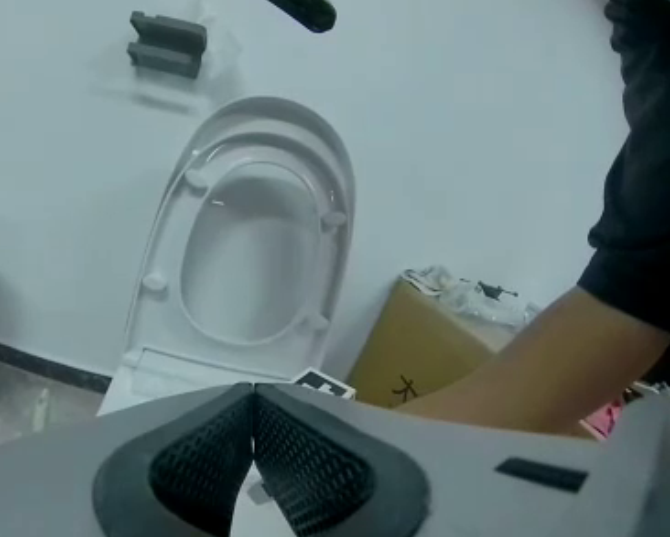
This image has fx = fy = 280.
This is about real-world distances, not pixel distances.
A straight line from the spot at pixel x=383, y=109 to the spot at pixel x=231, y=367 would be 29 inches long.
Between the spot at pixel x=218, y=96 and the spot at pixel x=383, y=109, the greater distance from the camera belongs to the spot at pixel x=383, y=109.
The spot at pixel x=231, y=367 sits 19 inches from the camera.
From the lens, the spot at pixel x=357, y=4 is about 22 inches away.
Measured point to point, the spot at pixel x=255, y=147 and the spot at pixel x=464, y=266 are 35 inches apart.
distance from the spot at pixel x=218, y=96 to the spot at pixel x=357, y=4 is roughly 17 inches
Looking at the spot at pixel x=255, y=147 and the spot at pixel x=464, y=266, the camera sits closer to the spot at pixel x=255, y=147.
The camera is separated from the spot at pixel x=434, y=198 by 34 inches.
